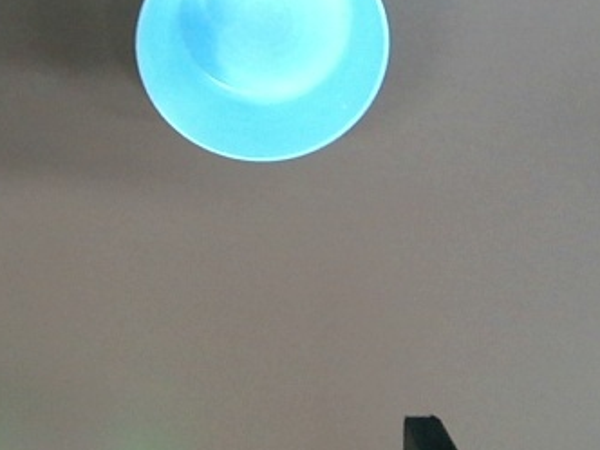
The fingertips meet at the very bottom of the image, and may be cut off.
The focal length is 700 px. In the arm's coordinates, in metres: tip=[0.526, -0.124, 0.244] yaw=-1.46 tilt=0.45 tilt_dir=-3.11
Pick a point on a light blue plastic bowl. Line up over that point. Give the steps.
Light blue plastic bowl: pixel (262, 29)
Spot straight below the gripper: (236, 39)
Gap right in the image ≈ 0.015 m
Gap up in the image ≈ 0.005 m
Image right, in the arm's axes = (cos(yaw), sin(yaw)) = (cos(-1.46), sin(-1.46)) = (0.111, -0.994)
Image up, in the arm's axes = (-sin(yaw), cos(yaw)) = (0.994, 0.111)
Move = gap right × image right + gap up × image up = 0.015 × (0.111, -0.994) + 0.005 × (0.994, 0.111) = (0.007, -0.014) m
New position = tip + move = (0.526, -0.124) + (0.007, -0.014) = (0.533, -0.138) m
Length of the move = √(0.007² + (-0.014)²) = 0.016 m
Lined up before the move (within 0.02 m)? 0.016 < 0.02, so yes
